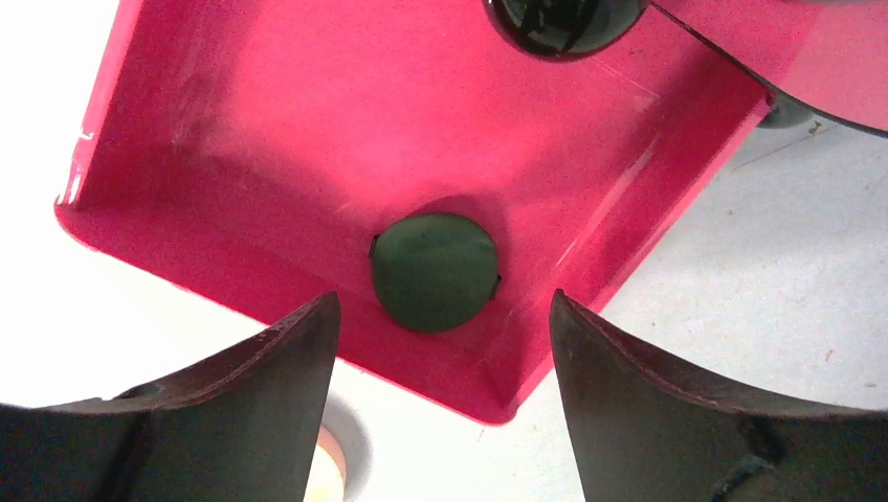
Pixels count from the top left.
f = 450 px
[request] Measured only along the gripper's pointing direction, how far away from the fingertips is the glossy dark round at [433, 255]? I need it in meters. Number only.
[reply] 0.028
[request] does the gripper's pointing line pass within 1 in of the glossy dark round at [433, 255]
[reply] Yep.
